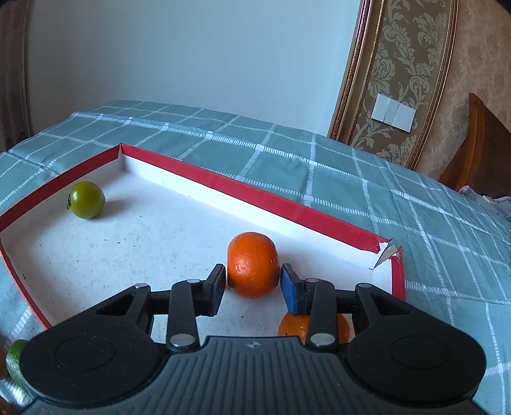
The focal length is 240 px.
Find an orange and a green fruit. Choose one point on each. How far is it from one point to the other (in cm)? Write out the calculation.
Orange: at (252, 258), depth: about 12.9 cm
Green fruit: at (86, 199), depth: about 17.5 cm
Gap across the image: about 15.3 cm
Depth gap = 17.5 - 12.9 = 4.6 cm
Total distance = sqrt(gap across the image^2 + depth gap^2) = sqrt(15.3^2 + 4.6^2) = 16.0 cm
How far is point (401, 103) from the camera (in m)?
0.625
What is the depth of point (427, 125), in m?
0.665
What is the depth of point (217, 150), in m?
0.356
